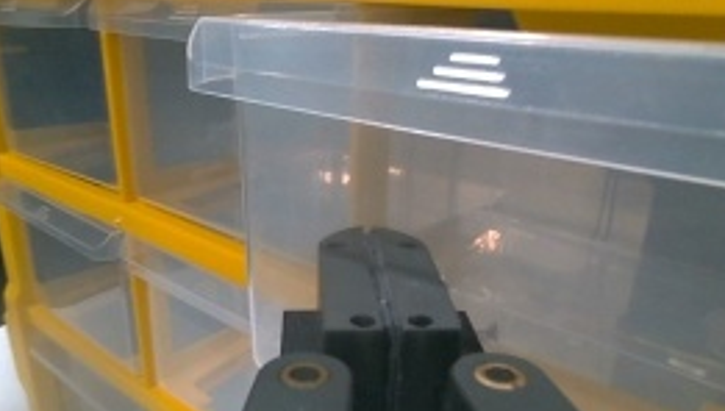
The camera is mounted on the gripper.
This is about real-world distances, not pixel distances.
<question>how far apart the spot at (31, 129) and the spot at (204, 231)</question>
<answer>Somewhere around 6.0 inches.</answer>
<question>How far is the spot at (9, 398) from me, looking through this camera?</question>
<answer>17.3 inches, roughly.</answer>
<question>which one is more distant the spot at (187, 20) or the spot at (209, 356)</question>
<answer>The spot at (209, 356) is further away.</answer>
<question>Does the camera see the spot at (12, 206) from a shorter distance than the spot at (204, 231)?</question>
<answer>no</answer>
